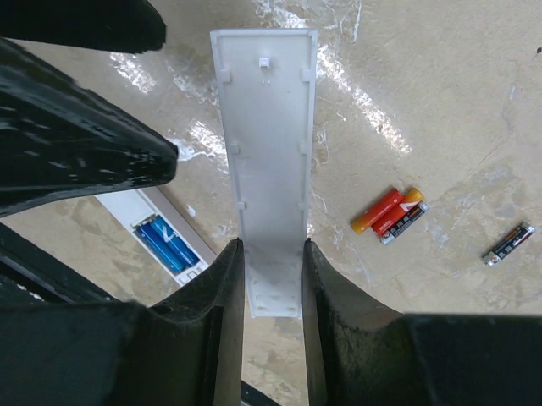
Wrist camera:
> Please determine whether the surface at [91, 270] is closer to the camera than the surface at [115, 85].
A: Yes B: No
B
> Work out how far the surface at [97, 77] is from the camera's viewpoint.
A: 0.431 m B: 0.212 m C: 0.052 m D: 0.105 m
B
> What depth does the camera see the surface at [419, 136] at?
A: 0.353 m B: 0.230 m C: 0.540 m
B
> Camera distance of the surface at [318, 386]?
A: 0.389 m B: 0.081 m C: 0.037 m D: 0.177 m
B
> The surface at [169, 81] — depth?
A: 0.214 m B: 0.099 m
A
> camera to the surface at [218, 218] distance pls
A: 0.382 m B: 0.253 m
B
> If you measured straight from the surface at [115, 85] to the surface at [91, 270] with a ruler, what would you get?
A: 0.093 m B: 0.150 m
B
